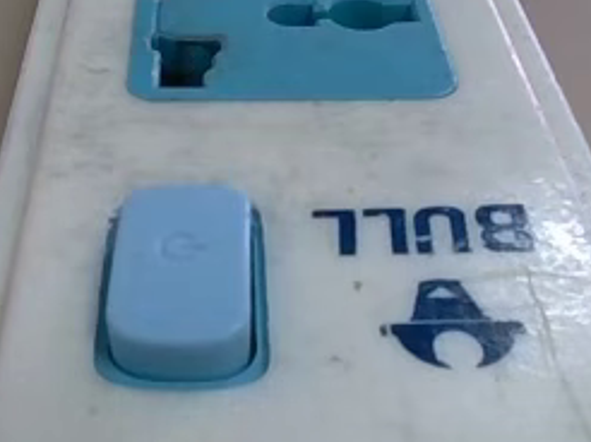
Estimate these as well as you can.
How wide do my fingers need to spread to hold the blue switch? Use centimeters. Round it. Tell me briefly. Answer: 1 cm
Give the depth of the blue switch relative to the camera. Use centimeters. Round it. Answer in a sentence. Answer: The camera is 7 cm from the blue switch.
